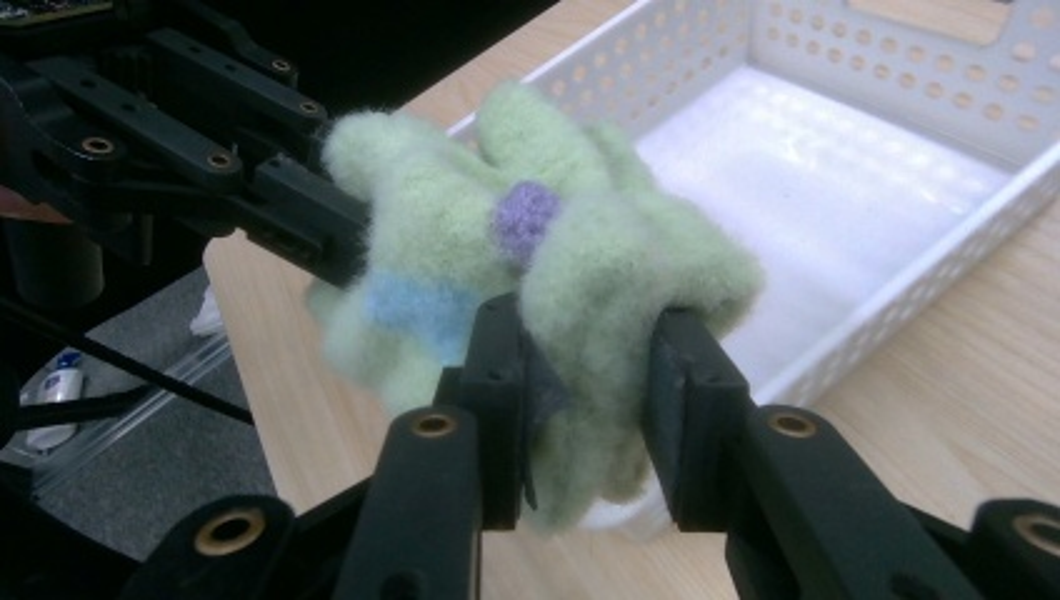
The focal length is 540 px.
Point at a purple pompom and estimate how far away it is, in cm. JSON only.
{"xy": [528, 208], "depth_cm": 9.6}
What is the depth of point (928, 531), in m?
0.061
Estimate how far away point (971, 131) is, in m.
0.274
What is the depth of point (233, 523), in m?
0.057
